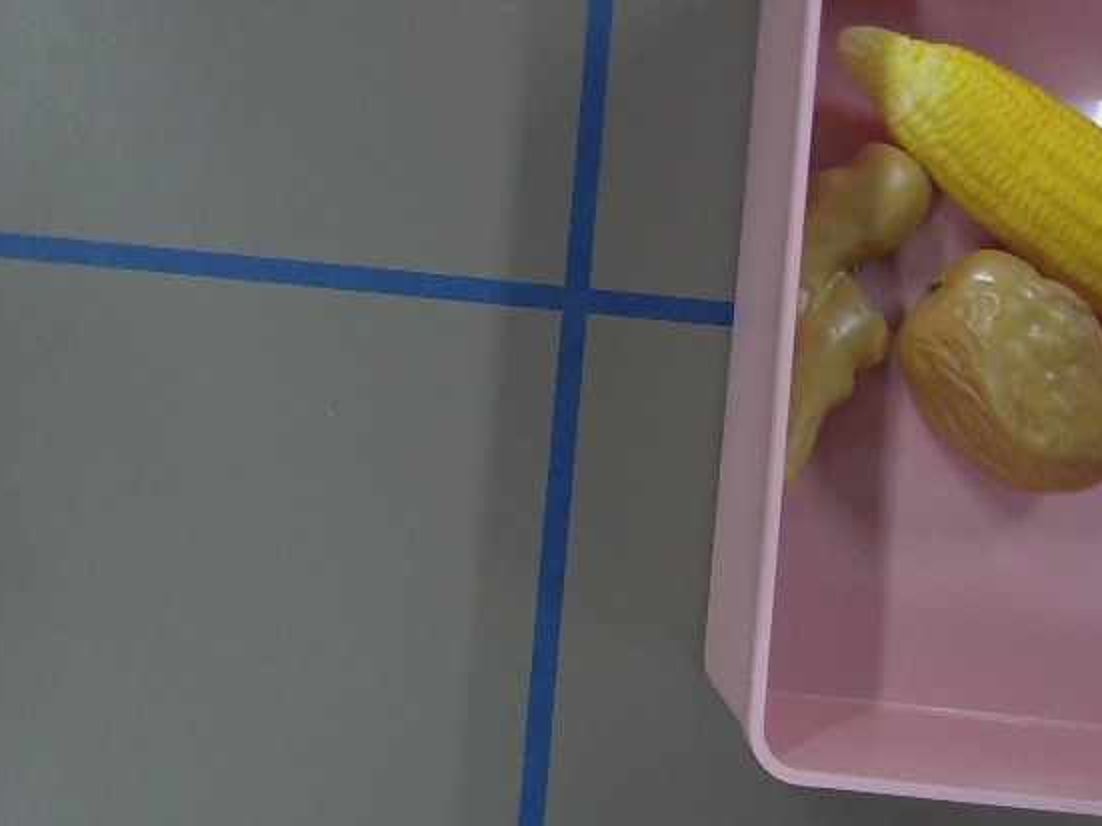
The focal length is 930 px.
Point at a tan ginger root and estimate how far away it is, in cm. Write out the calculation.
Pixel: (867, 205)
Opposite edges: (786, 477), (886, 144)
Size in the image = √((886 - 786)² + (477 - 144)²) = 348 px
Real size ≈ 13.0 cm
Distance = focal length · real size / size in the image = 930 · 13.0 / 348 = 34.7 cm
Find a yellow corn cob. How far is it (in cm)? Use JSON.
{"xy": [1045, 179], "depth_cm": 33.1}
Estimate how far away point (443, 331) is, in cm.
36.8
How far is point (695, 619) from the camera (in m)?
0.363
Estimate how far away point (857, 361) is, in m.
0.348
